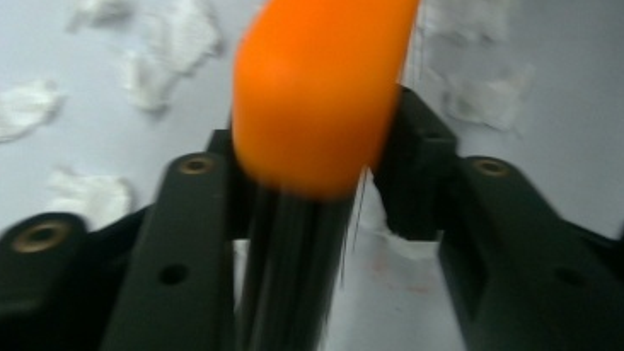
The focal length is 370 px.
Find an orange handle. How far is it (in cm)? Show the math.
Location: (321, 51)
Edges: (244, 39), (398, 76)
Span in the image = √((398 - 244)² + (76 - 39)²) = 158 px
Physical span ≈ 3.4 cm
Depth = focal length × physical span / span in the image = 370 × 3.4 / 158 = 8.0 cm
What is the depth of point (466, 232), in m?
0.071
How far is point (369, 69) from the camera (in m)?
0.076
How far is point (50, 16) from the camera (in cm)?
25.5
